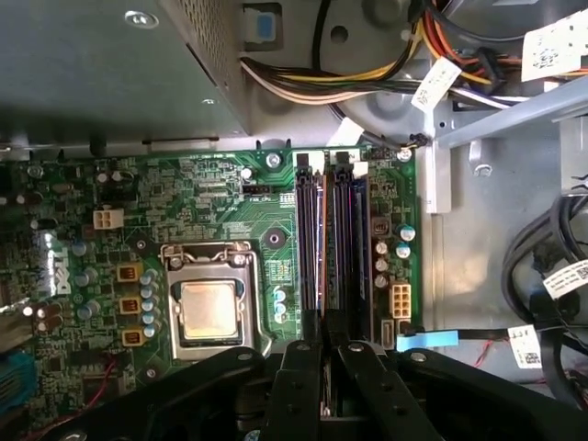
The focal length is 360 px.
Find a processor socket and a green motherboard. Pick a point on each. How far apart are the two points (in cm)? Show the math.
Processor socket: at (209, 317), depth ≈ 20.1 cm
Green motherboard: at (101, 236), depth ≈ 20.2 cm
Gap across the image ≈ 7.5 cm
Depth gap = 20.2 - 20.1 = 0.1 cm
Straight-line distance = sqrt(gap across the image^2 + depth gap^2) = sqrt(7.5^2 + 0.1^2) = 7.5 cm
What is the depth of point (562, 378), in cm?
17.0
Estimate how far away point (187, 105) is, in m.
0.136
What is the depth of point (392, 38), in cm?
20.6
